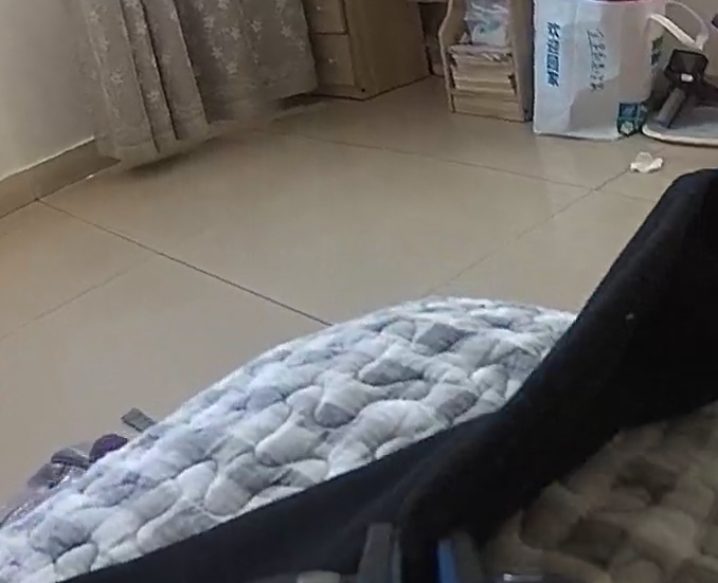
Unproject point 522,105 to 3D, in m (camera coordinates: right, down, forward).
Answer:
(0.382, -0.446, 1.823)

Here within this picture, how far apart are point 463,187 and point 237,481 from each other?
1337 millimetres

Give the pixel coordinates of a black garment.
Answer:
(615, 371)

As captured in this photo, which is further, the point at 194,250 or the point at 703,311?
the point at 194,250

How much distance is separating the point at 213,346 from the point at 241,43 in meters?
1.176

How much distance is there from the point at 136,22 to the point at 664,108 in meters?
1.274

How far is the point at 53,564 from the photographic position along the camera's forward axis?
232 mm

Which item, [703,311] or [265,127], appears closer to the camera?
[703,311]

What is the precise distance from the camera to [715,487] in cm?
21.2

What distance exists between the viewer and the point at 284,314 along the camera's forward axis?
4.013 feet

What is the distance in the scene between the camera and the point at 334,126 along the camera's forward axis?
81.65 inches

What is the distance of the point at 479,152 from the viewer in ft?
5.589

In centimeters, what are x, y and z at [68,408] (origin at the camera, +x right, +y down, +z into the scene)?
(-42.9, 16.6, 110.3)

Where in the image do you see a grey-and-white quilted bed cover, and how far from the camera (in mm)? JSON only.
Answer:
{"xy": [319, 393], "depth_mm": 291}

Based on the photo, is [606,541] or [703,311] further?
[703,311]

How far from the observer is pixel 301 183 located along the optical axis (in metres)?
1.729

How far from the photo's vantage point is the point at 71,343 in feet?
4.203

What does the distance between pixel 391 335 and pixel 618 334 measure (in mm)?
126

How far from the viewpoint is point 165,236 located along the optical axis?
63.63 inches
